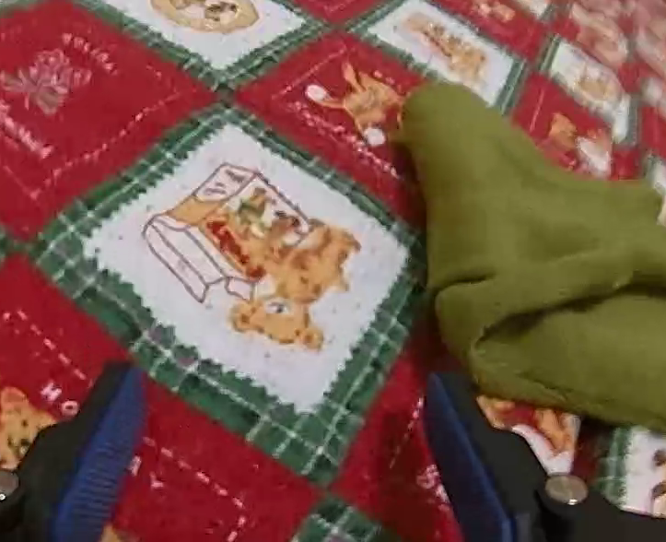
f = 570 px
depth to the point at (63, 476)	7.4 centimeters
the point at (477, 306) depth value	14.5 centimeters
dist the point at (15, 430) to the point at (63, 476)	3.1 centimeters
camera depth of the point at (15, 430)	9.6 centimeters
